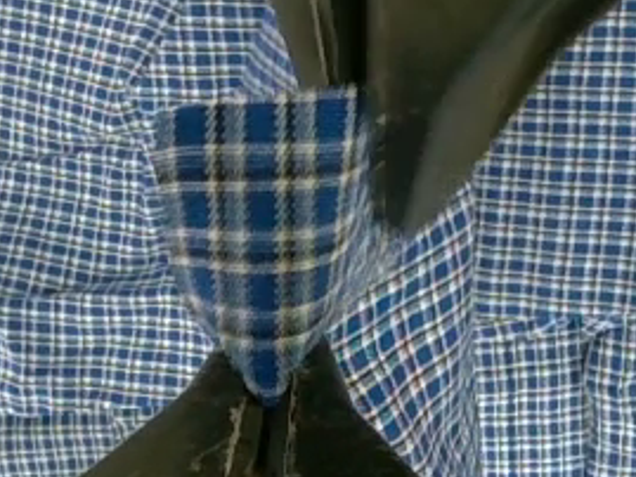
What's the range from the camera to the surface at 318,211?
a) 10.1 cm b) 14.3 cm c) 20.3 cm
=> a) 10.1 cm
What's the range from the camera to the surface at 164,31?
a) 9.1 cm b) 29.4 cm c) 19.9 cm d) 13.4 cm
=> b) 29.4 cm
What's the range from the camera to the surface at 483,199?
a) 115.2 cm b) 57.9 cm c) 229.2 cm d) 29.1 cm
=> d) 29.1 cm
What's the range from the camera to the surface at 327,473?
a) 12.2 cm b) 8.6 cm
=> b) 8.6 cm
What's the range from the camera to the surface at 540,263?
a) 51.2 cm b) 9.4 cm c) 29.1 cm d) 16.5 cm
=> c) 29.1 cm
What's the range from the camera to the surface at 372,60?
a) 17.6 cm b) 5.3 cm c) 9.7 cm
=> c) 9.7 cm
